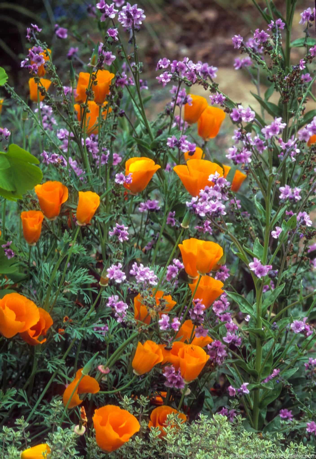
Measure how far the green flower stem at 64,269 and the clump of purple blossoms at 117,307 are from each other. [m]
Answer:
Between the green flower stem at 64,269 and the clump of purple blossoms at 117,307, the distance is 0.063 m.
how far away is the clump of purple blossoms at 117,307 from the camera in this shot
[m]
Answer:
The estimated depth of the clump of purple blossoms at 117,307 from the camera is 0.754 m.
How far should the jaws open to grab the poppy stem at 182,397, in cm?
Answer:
The true width of the poppy stem at 182,397 is 0.3 cm.
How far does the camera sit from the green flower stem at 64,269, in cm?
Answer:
The estimated depth of the green flower stem at 64,269 from the camera is 75.1 cm.
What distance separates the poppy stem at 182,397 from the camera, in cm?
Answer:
The camera sees the poppy stem at 182,397 at a depth of 77.9 cm.
